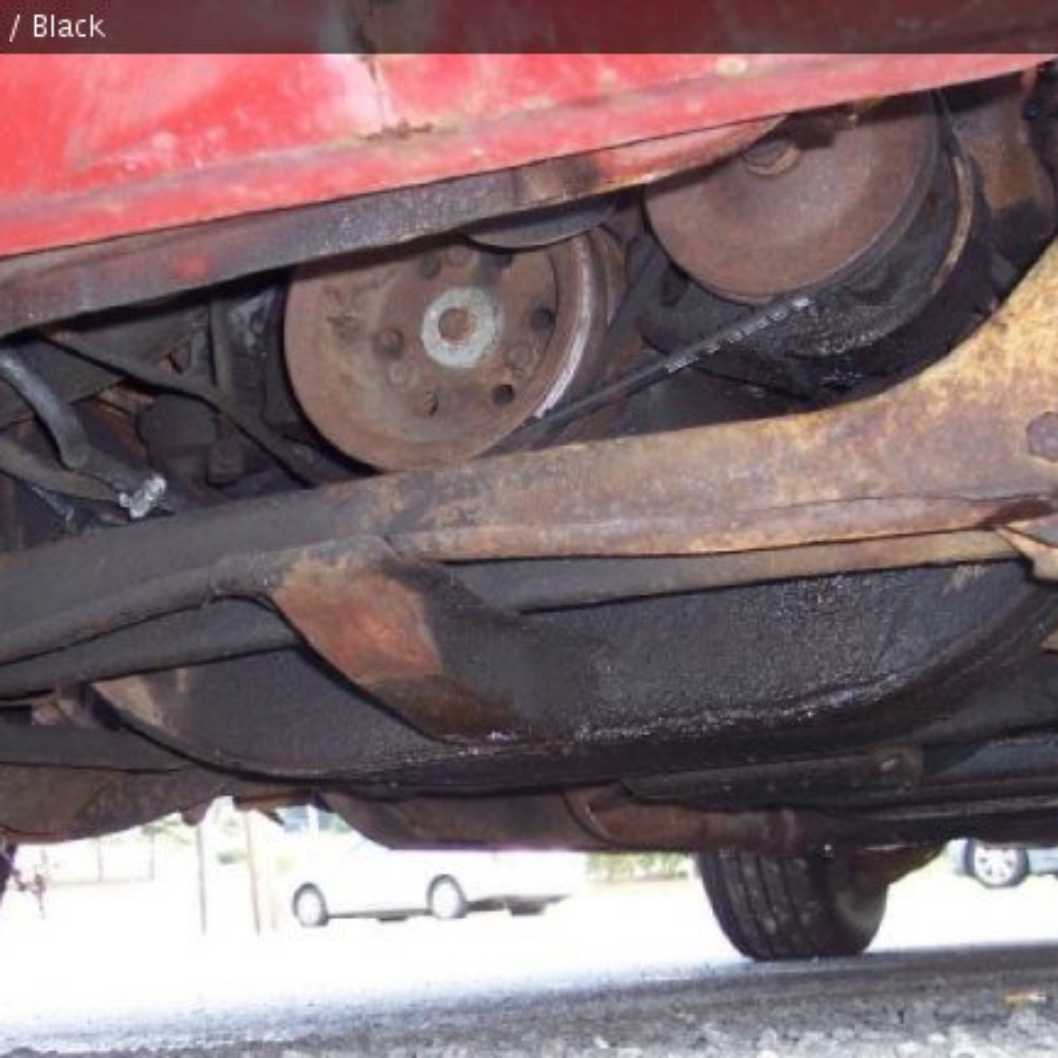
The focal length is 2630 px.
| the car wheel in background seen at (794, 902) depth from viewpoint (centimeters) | 363.1 |
